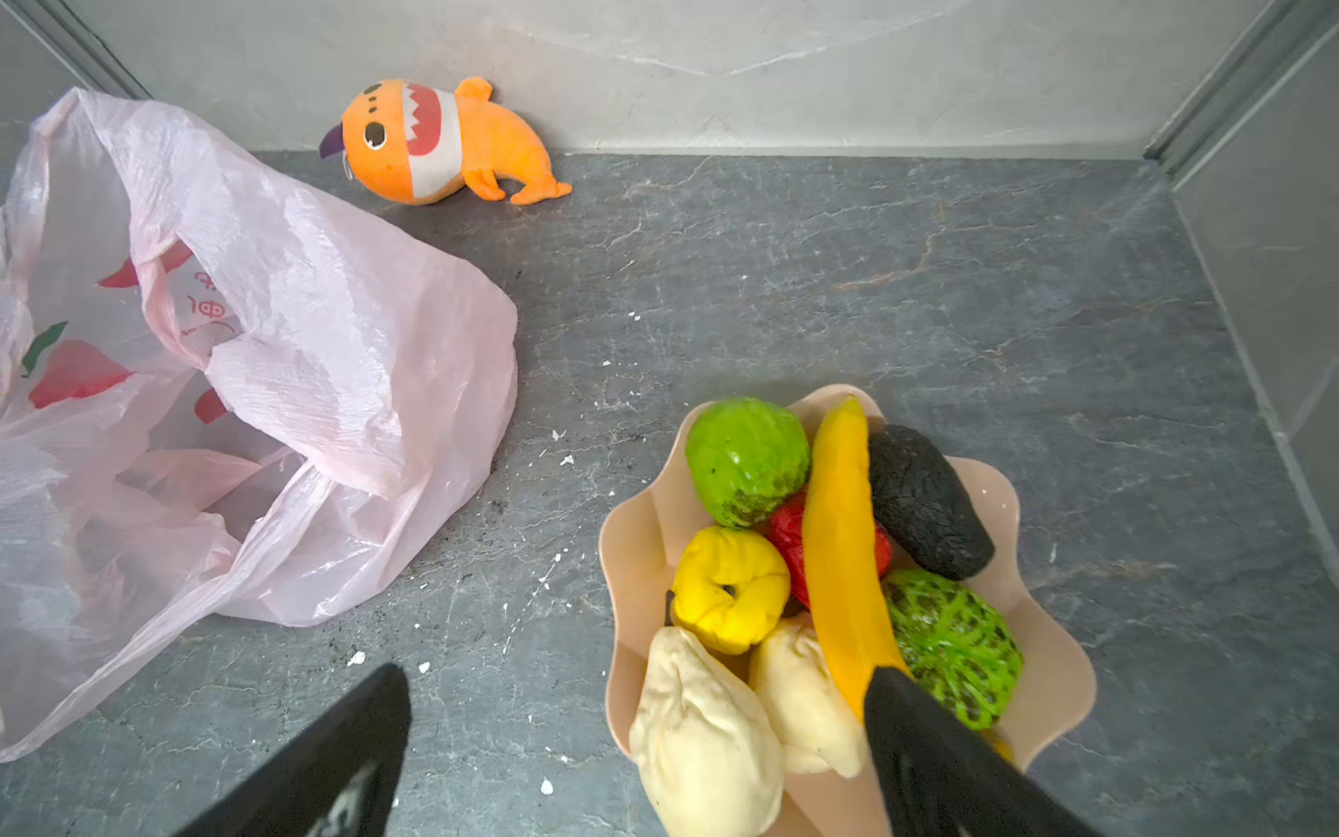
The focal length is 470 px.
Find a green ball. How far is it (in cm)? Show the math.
Pixel: (746, 451)
Edge pixels: (720, 401), (774, 509)
Size in pixels = sqrt((774 - 720)^2 + (509 - 401)^2) = 121 px
Real size ≈ 6.5 cm
Depth = focal length * real size / size in pixels = 470 * 6.5 / 121 = 25.2 cm
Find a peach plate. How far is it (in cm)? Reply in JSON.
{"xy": [653, 524], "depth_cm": 30.5}
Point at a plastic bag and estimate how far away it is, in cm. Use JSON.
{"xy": [258, 364], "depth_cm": 22.1}
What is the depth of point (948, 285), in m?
0.418
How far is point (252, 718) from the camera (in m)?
0.323
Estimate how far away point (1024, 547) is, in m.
0.321
